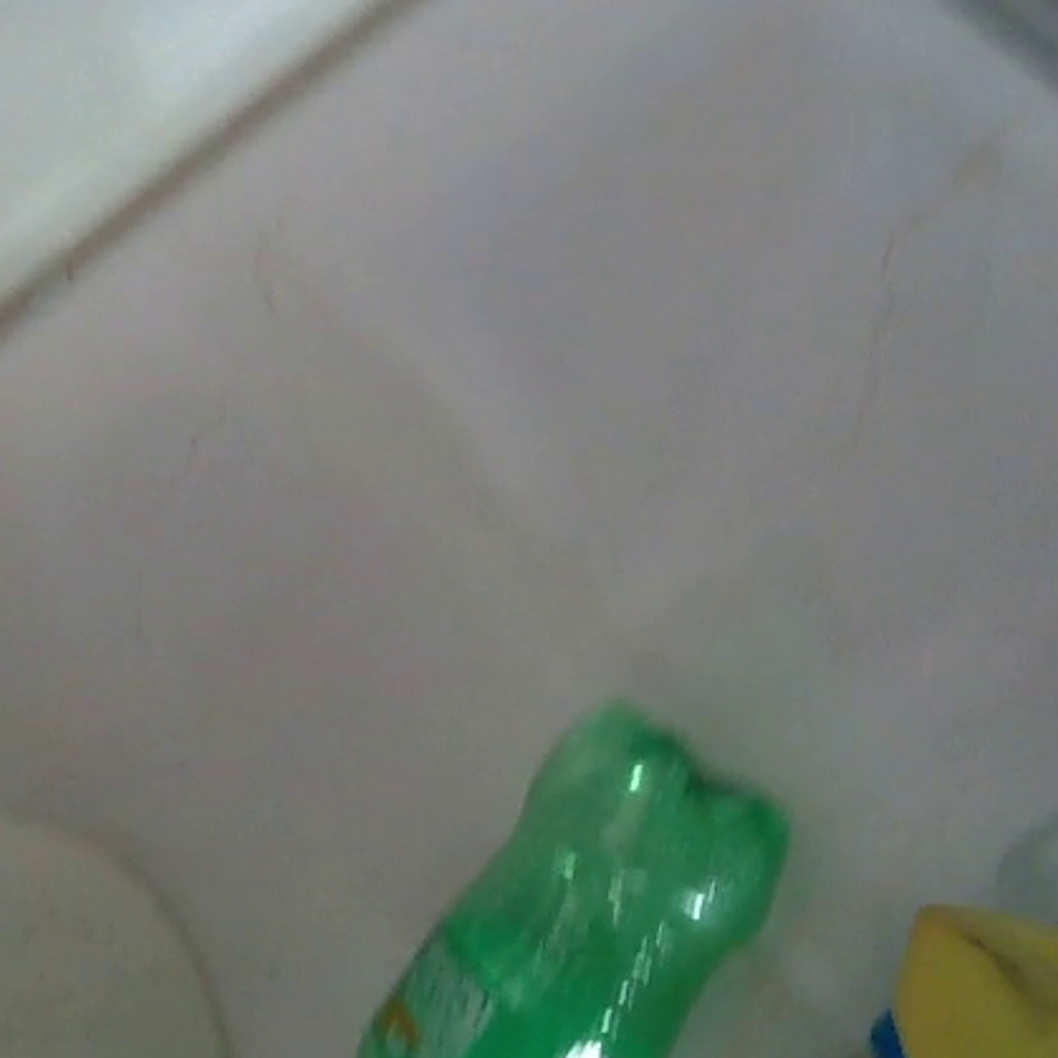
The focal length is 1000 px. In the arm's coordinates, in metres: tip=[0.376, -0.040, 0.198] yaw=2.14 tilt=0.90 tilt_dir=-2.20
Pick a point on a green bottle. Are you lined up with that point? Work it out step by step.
Green bottle: pixel (536, 1013)
Spot straight below the gripper: (710, 959)
Offset right in the picture ~ -0.034 m
Offset up in the picture ~ -0.011 m
Picture right, in the arm's axes = (cos(yaw), sin(yaw)) = (cos(2.14), sin(2.14)) = (-0.539, 0.842)
Picture up, in the arm's axes = (-sin(yaw), cos(yaw)) = (-0.842, -0.539)
Move = offset right * picture right + offset up * picture up = -0.034 * (-0.539, 0.842) + (-0.011) * (-0.842, -0.539) = (0.028, -0.023) m
New position = tip + move = (0.376, -0.040) + (0.028, -0.023) = (0.404, -0.063) m
Length of the move = sqrt(0.028**2 + (-0.023)**2) = 0.036 m
Lined up (within 0.02 m)? 0.036 >= 0.02, so no
